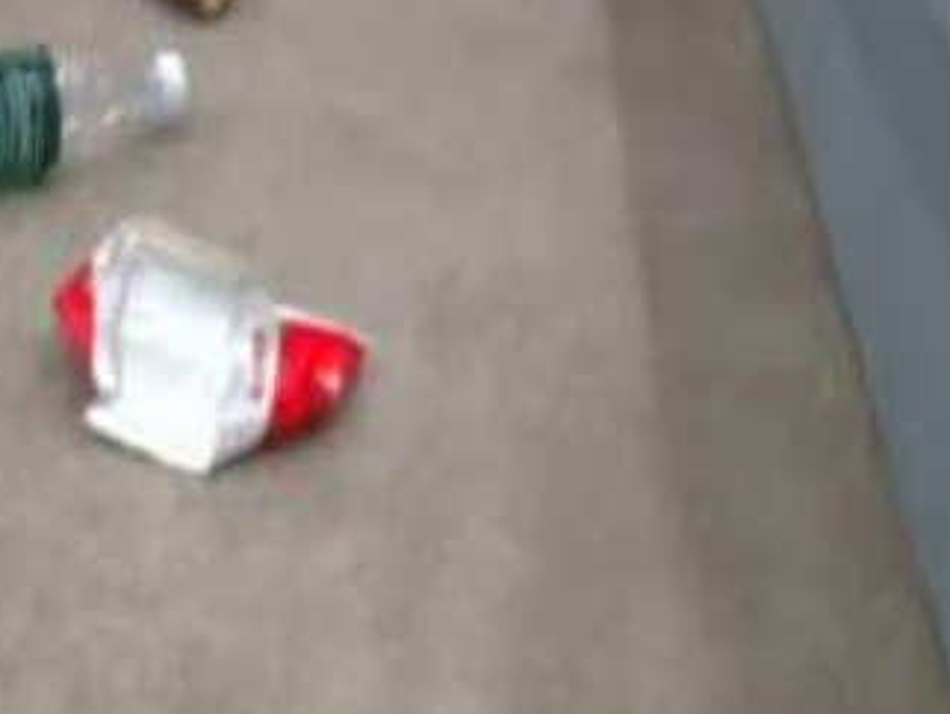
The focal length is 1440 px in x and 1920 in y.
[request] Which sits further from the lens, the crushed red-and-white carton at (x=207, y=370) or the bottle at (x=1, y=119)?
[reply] bottle
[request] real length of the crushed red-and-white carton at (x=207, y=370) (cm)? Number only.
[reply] 13.7
